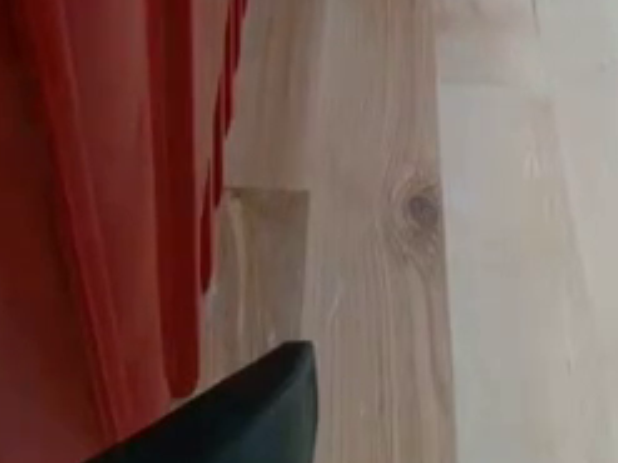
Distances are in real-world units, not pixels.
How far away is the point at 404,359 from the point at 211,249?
6.7 centimetres

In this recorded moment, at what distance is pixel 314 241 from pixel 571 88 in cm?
12.5

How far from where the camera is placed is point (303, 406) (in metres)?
0.095

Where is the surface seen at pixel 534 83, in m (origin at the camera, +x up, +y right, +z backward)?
(0.057, 0.087, -0.304)

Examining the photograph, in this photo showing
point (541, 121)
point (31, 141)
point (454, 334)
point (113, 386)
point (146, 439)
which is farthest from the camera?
point (541, 121)

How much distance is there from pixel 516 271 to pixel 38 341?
157 millimetres

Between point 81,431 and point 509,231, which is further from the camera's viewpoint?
point 509,231

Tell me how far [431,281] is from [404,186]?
0.039m

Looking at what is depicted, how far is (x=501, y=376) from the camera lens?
22.6 cm

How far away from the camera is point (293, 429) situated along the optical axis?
0.092m

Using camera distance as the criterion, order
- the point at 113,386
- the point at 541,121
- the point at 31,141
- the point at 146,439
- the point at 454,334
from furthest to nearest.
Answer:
the point at 541,121 > the point at 454,334 > the point at 113,386 > the point at 31,141 > the point at 146,439

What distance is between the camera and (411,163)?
0.905 ft

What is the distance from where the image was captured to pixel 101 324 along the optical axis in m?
0.133

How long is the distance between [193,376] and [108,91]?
11.7 cm

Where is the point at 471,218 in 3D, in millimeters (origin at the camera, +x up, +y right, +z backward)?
(4, 54, -261)

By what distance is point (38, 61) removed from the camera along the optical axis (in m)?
0.095

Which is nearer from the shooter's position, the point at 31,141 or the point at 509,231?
the point at 31,141

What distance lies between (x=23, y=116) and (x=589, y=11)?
0.956 ft

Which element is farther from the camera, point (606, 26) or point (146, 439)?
point (606, 26)

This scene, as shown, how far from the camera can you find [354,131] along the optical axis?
28.5 cm

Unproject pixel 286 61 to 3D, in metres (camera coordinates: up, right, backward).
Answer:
(0.063, -0.007, -0.306)

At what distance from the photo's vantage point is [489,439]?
214 mm

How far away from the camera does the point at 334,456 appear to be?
0.211m
